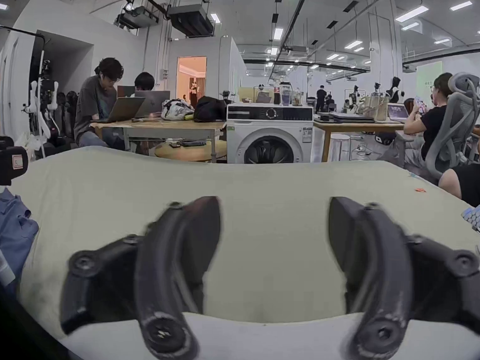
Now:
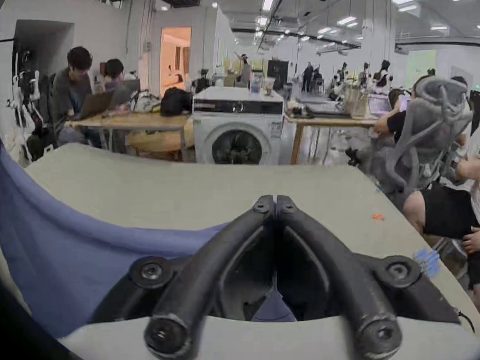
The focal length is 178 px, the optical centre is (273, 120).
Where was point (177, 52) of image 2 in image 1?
[191, 83]
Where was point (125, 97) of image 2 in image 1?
[155, 106]
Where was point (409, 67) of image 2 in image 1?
[418, 81]
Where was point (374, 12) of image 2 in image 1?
[379, 33]
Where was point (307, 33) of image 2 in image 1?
[316, 61]
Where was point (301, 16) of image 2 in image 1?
[309, 44]
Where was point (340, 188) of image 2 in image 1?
[380, 175]
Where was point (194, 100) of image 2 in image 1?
[228, 108]
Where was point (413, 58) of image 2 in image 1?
[421, 73]
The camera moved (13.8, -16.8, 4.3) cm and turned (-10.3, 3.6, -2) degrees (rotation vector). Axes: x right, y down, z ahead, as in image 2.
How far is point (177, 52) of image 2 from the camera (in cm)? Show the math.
Same point in image 1: (191, 83)
Lens distortion: too large to triangulate
Estimated depth ≈ 512.6 cm
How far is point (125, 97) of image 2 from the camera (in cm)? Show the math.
Same point in image 1: (155, 106)
Lens distortion: too large to triangulate
Estimated depth ≈ 108.2 cm
